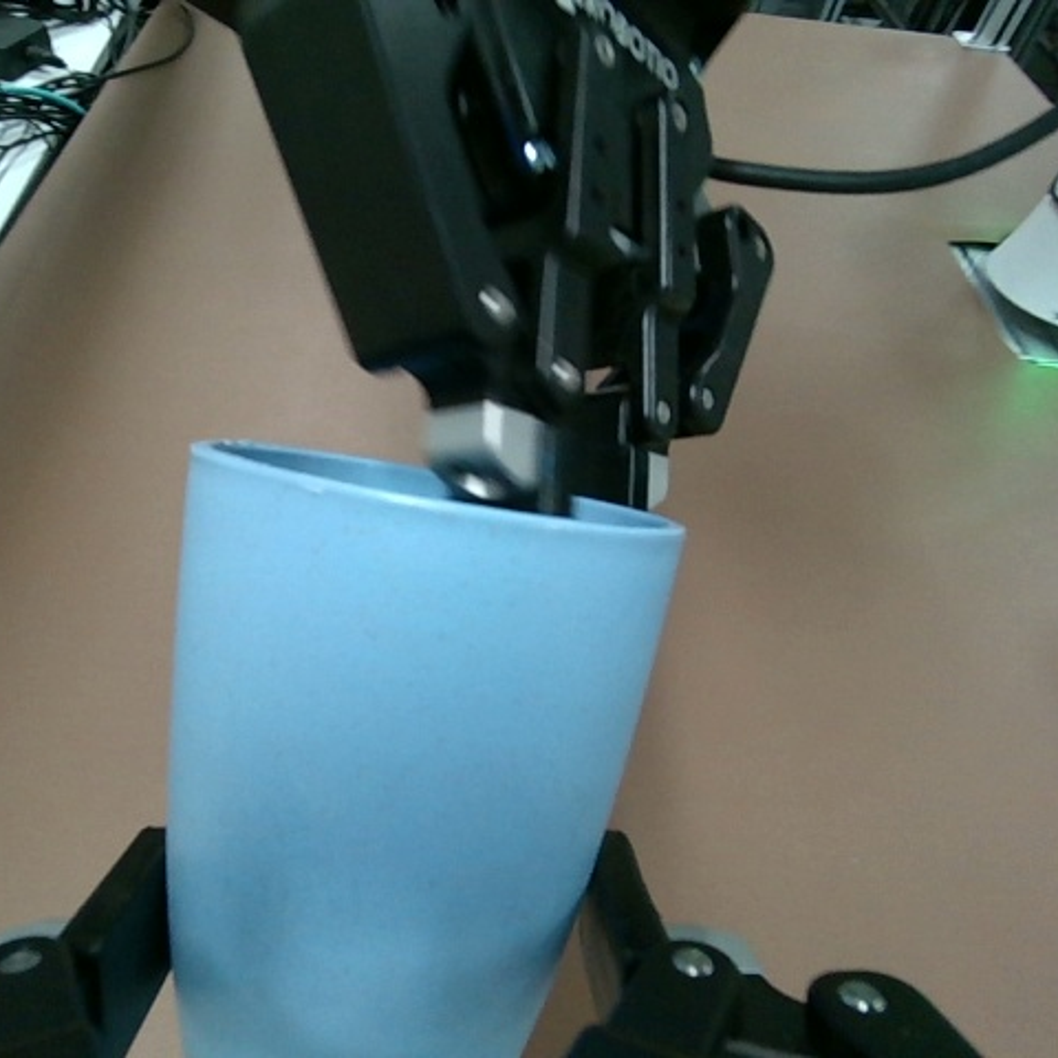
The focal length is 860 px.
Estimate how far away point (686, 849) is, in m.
0.463
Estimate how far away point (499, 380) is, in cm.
14.8
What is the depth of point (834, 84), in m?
1.008
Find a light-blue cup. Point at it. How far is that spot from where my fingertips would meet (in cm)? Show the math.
Where the fingertips would meet: pixel (383, 861), depth: about 16.4 cm
Light-blue cup: pixel (413, 666), depth: about 15.0 cm
Ahead = object depth - fingertip depth = 15.0 - 16.4 = -1.4 cm
Right of the fingertips: about 0.6 cm
Down from the fingertips: about -4.0 cm
Total distance = sqrt(ahead^2 + right^2 + down^2) = sqrt((-1.4)^2 + 0.6^2 + (-4.0)^2) = 4.3 cm
